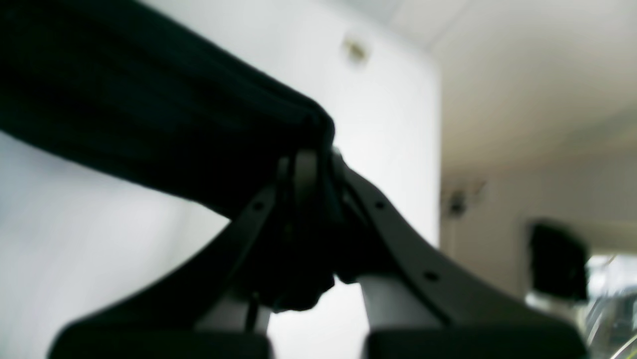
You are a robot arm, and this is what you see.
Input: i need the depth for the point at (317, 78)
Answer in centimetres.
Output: From the lens, the point at (317, 78) is about 48.4 cm away.
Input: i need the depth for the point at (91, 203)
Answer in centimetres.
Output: From the lens, the point at (91, 203) is about 30.7 cm away.
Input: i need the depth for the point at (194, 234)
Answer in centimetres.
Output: From the lens, the point at (194, 234) is about 35.0 cm away.
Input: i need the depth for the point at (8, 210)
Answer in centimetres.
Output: From the lens, the point at (8, 210) is about 27.2 cm away.
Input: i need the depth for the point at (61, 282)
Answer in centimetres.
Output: From the lens, the point at (61, 282) is about 28.3 cm away.
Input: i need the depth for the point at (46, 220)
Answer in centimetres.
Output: From the lens, the point at (46, 220) is about 28.5 cm away.
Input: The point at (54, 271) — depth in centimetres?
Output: The point at (54, 271) has a depth from the camera of 28.1 cm.
